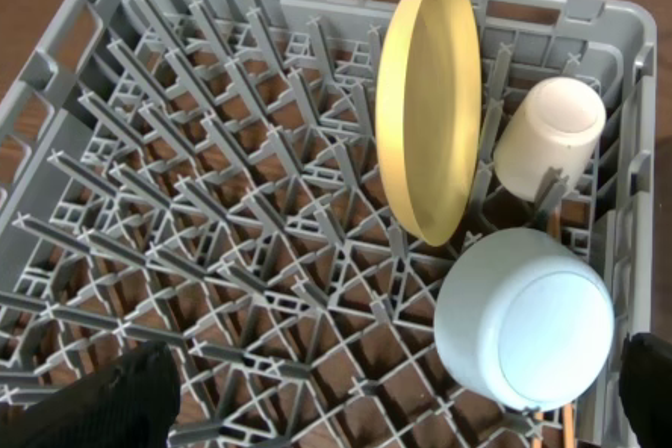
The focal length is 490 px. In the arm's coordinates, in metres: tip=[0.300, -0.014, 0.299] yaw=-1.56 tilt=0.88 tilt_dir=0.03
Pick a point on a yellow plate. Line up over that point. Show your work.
Yellow plate: at (427, 93)
Spot straight below the gripper: (397, 397)
Offset right in the picture: about 0.022 m
Offset up in the picture: about 0.211 m
Picture right, in the arm's axes = (cos(yaw), sin(yaw)) = (cos(-1.56), sin(-1.56)) = (0.011, -1.000)
Picture up, in the arm's axes = (-sin(yaw), cos(yaw)) = (1.000, 0.011)
Move = offset right * picture right + offset up * picture up = 0.022 * (0.011, -1.000) + 0.211 * (1.000, 0.011) = (0.211, -0.020) m
Target = tip + move = (0.300, -0.014) + (0.211, -0.020) = (0.511, -0.034) m
Length of the move = sqrt(0.211^2 + (-0.020)^2) = 0.212 m
Lined up before moving (within 0.02 m)? 0.212 >= 0.02, so no
